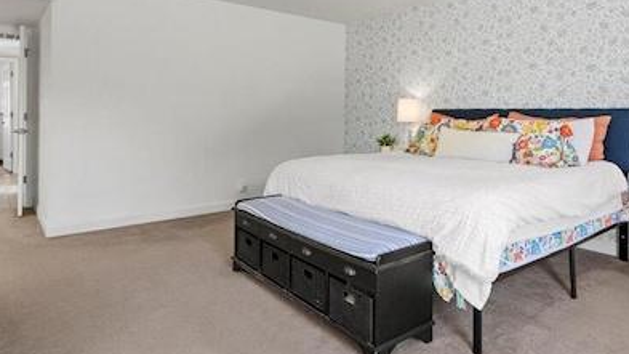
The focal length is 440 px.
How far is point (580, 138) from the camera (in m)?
3.381
